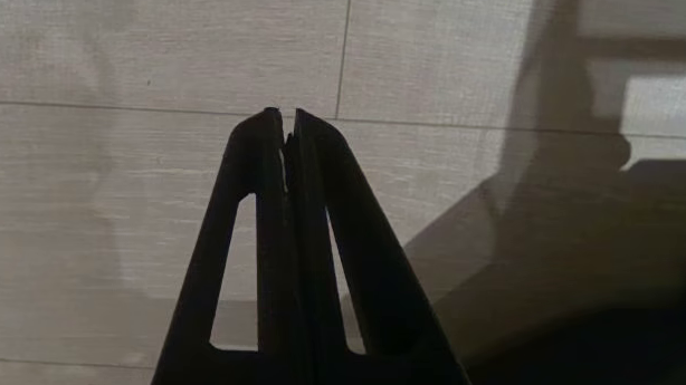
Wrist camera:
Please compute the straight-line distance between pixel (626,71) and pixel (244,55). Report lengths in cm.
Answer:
22.9 cm
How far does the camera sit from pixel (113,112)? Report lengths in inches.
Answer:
16.9 in
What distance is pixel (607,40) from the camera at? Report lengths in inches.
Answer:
17.9 in
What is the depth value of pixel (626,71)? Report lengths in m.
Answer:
0.465 m
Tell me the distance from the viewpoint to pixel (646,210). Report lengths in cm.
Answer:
50.8 cm
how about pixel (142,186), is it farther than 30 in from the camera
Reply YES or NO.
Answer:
NO
